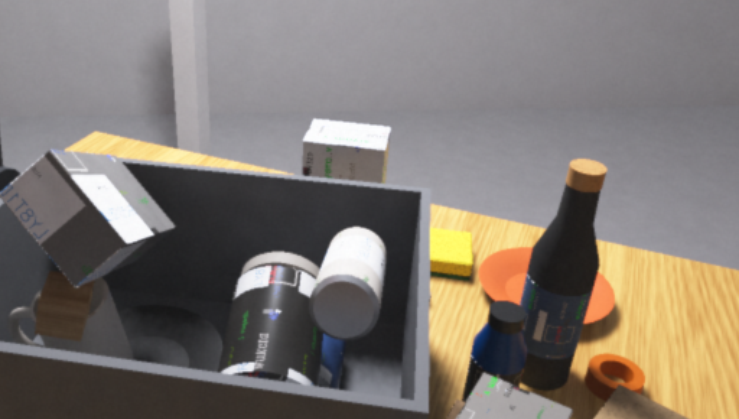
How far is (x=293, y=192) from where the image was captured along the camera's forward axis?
716 mm

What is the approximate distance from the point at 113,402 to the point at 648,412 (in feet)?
1.511

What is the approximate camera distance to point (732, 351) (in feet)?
2.642

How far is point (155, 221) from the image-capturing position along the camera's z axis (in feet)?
2.109

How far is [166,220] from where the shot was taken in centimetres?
68.6

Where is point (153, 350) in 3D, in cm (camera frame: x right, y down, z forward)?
(-22.1, 14.4, 71.0)

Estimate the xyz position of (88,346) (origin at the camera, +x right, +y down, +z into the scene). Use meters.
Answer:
(-0.242, 0.118, 0.593)

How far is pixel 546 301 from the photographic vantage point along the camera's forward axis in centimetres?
67.7

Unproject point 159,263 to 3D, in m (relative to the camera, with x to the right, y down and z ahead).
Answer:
(-0.235, 0.061, 0.774)

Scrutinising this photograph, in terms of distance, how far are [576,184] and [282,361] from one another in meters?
0.296

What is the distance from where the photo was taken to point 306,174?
32.19 inches

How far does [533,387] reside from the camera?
2.382ft

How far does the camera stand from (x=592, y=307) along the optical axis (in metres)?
0.835

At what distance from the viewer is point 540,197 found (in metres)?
2.732
